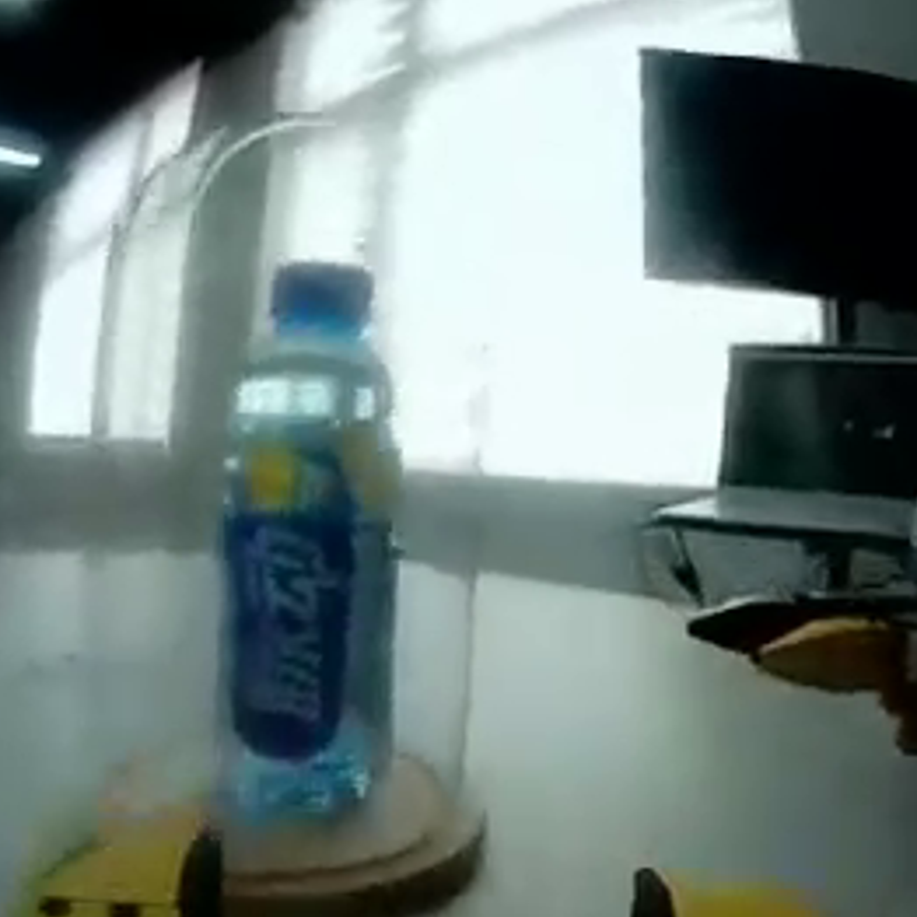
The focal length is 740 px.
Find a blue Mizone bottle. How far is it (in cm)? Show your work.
Location: (313, 474)
Endpoints: (225, 544), (393, 544)
Size in pixels = 393 - 225 = 168 px
Real size ≈ 6.2 cm
Depth = focal length · real size / size in pixels = 740 · 6.2 / 168 = 27.3 cm
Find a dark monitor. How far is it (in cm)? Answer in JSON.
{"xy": [796, 176], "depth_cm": 87.8}
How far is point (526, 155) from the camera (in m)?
1.640
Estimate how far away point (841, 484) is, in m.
0.972
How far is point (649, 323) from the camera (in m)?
1.449
